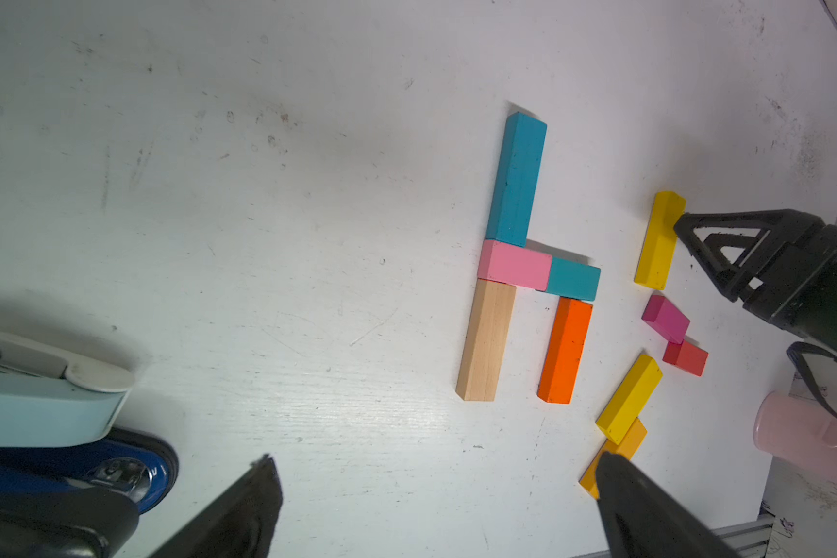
the short pink wooden block at (514, 265) forward separation from the fingertips along the gripper's axis = 6.8 inches
the orange block at (573, 314) distance (gripper tips) = 9.0 inches
fingertip-to-red block at (683, 355) distance = 15.3 inches
L/R of the short pink wooden block at (514, 265) w.r.t. gripper = Right
